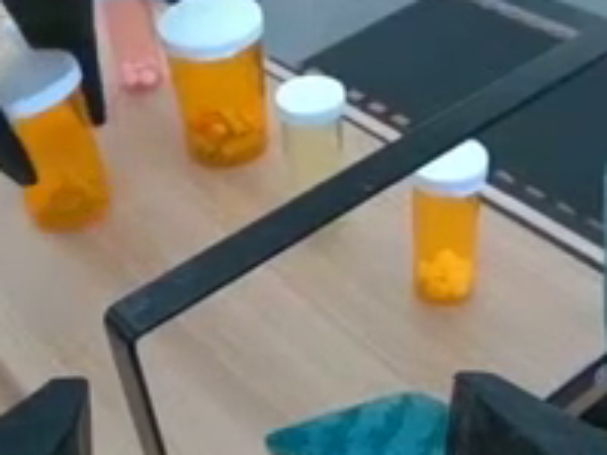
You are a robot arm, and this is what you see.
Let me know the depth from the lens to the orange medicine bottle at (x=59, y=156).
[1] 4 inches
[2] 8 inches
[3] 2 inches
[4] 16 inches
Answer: [4] 16 inches
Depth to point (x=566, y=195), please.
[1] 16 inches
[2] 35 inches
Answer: [1] 16 inches
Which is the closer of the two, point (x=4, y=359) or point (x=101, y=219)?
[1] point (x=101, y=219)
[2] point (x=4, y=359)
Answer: [2] point (x=4, y=359)
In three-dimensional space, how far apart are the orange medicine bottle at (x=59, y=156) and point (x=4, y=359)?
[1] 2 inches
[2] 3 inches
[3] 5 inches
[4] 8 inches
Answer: [2] 3 inches
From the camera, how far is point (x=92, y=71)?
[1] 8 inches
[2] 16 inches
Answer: [2] 16 inches
